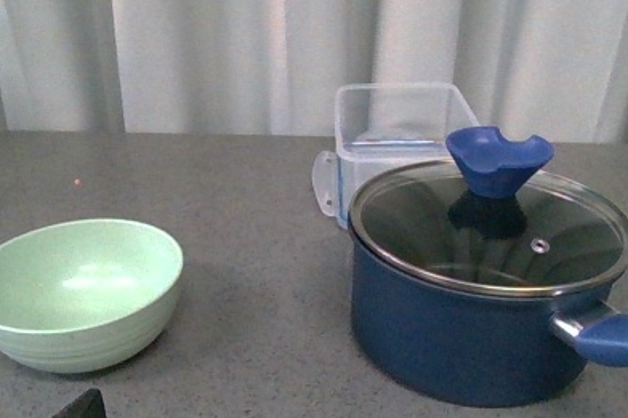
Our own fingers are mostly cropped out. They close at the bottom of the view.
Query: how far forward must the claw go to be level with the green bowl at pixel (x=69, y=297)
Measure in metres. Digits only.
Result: 0.301
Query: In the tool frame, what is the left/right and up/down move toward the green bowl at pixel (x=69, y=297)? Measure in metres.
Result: 0.174 left / 0.175 down
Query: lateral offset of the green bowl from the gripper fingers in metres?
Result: 0.174 left
